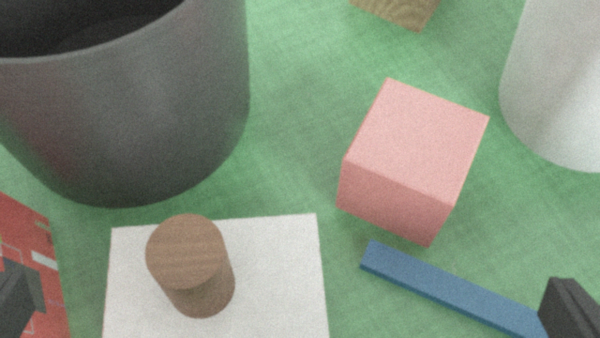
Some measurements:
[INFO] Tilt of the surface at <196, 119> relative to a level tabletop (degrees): 88
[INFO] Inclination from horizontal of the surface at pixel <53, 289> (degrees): 79
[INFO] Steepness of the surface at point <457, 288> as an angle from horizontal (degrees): 0
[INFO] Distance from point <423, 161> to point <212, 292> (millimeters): 73
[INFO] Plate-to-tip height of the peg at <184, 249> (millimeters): 30
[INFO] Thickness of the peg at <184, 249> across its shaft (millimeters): 20
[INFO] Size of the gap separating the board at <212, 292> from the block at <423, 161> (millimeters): 13
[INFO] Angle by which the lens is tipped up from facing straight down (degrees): 29
